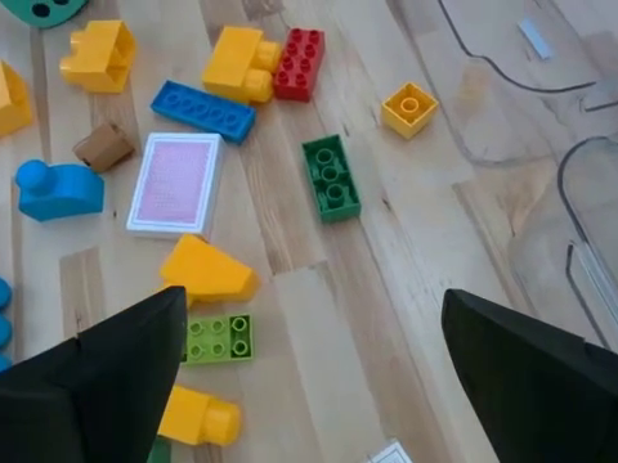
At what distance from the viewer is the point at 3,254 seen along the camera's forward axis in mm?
354

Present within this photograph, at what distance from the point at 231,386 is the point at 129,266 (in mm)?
131

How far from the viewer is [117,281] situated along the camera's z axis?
33.5cm

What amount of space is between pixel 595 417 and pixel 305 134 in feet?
1.071

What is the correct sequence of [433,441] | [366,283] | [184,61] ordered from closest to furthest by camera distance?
1. [433,441]
2. [366,283]
3. [184,61]

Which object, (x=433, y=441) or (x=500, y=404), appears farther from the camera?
(x=433, y=441)

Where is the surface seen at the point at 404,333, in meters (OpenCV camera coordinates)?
(0.068, 0.073, 0.303)

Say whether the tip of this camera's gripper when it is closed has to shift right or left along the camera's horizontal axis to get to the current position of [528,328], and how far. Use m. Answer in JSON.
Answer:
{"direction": "right", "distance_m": 0.040}

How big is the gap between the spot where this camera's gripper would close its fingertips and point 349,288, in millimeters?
211

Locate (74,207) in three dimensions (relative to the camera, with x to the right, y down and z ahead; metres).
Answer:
(-0.204, -0.021, 0.347)

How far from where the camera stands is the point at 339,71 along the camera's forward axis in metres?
0.387

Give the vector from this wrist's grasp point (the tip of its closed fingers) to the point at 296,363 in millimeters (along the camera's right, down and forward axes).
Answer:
(-11, 77, 192)

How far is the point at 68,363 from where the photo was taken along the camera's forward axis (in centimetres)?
6.2

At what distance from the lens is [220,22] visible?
16.66 inches

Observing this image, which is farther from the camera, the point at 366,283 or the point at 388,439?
the point at 366,283

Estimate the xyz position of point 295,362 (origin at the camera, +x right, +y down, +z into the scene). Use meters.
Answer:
(-0.010, 0.094, 0.302)

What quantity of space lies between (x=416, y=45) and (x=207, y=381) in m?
0.340

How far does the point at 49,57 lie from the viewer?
16.98 inches

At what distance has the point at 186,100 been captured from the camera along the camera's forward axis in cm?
37.8

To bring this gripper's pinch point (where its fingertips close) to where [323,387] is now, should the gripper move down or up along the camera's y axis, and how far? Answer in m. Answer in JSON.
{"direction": "down", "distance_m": 0.091}

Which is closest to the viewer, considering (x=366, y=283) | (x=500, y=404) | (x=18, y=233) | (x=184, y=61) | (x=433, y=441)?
(x=500, y=404)

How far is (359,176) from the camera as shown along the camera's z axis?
348 mm

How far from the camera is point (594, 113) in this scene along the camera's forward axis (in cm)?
34.8

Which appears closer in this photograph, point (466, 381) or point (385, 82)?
point (466, 381)

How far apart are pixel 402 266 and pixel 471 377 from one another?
8.93 inches

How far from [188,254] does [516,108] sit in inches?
11.44

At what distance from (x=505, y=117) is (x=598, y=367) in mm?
329
